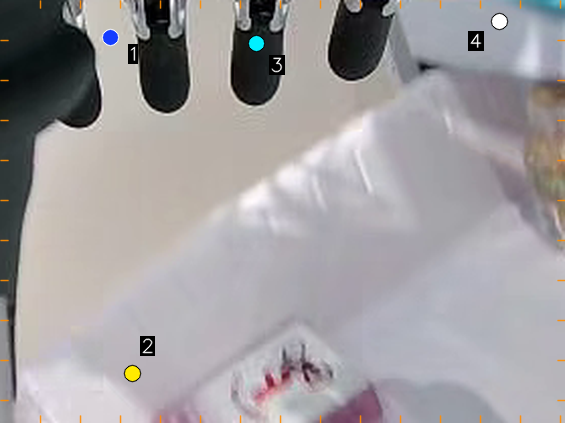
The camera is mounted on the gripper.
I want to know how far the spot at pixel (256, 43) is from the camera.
0.143 metres
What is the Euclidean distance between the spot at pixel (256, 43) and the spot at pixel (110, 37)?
0.427 metres
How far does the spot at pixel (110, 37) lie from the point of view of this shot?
0.530 metres
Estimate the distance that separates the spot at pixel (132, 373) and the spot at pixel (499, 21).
0.257 metres
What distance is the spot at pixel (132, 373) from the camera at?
0.327 metres
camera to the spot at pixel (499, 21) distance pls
0.315 metres
